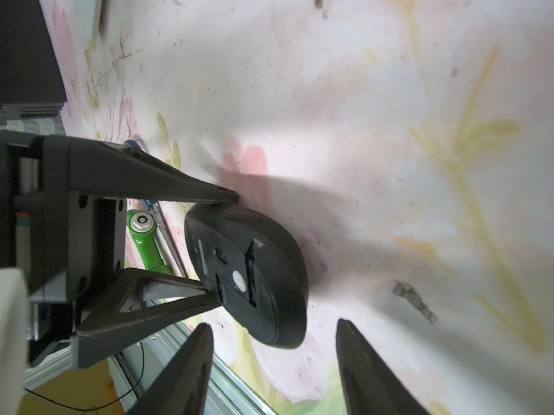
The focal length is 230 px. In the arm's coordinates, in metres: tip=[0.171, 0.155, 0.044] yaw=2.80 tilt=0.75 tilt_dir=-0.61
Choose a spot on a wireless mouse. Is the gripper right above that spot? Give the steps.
Wireless mouse: at (274, 266)
Spot straight below the gripper: (289, 320)
Offset right in the image ≈ -0.007 m
Offset up in the image ≈ 0.023 m
Image right, in the arm's axes = (cos(yaw), sin(yaw)) = (cos(2.80), sin(2.80)) = (-0.942, 0.335)
Image up, in the arm's axes = (-sin(yaw), cos(yaw)) = (-0.335, -0.942)
Move = offset right × image right + offset up × image up = -0.007 × (-0.942, 0.335) + 0.023 × (-0.335, -0.942) = (-0.001, -0.024) m
New position = tip + move = (0.171, 0.155) + (-0.001, -0.024) = (0.170, 0.131) m
Length of the move = √((-0.001)² + (-0.024)²) = 0.024 m
Lined up (within 0.02 m)? 0.024 ≥ 0.02, so no
